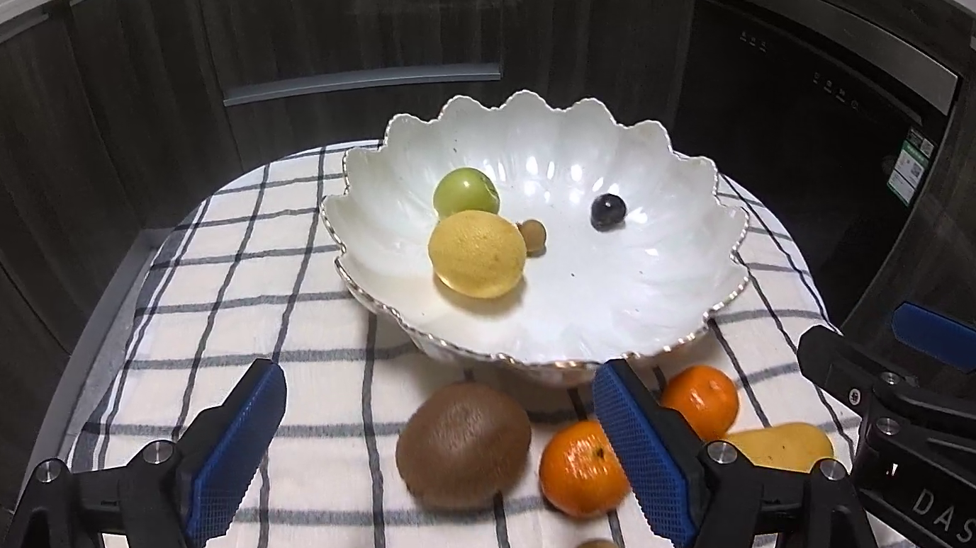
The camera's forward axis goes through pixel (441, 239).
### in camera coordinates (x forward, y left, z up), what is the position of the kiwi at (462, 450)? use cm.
(17.0, -1.0, -8.6)

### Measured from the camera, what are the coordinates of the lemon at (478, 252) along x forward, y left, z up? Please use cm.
(25.2, -2.2, -0.3)

